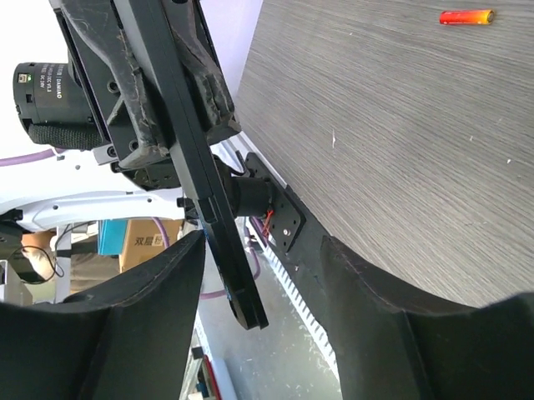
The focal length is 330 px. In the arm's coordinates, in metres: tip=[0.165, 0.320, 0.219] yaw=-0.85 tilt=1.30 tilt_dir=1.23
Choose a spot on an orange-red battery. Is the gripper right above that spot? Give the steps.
Orange-red battery: pixel (470, 17)
Spot straight below the gripper: (491, 241)
Offset right in the picture ≈ 0.005 m (as if seen from straight overhead; perspective puts the point's pixel left of the landing spot)
Offset up in the picture ≈ 0.179 m
Picture right, in the arm's axes = (cos(yaw), sin(yaw)) = (cos(-0.85), sin(-0.85)) = (0.660, -0.751)
Picture up, in the arm's axes = (-sin(yaw), cos(yaw)) = (0.751, 0.660)
Move = offset right × picture right + offset up × picture up = 0.005 × (0.660, -0.751) + 0.179 × (0.751, 0.660) = (0.138, 0.114) m
Target = tip + move = (0.165, 0.320) + (0.138, 0.114) = (0.303, 0.434) m
Length of the move = √(0.138² + 0.114²) = 0.179 m
Lined up (within 0.02 m)? 0.179 ≥ 0.02, so no
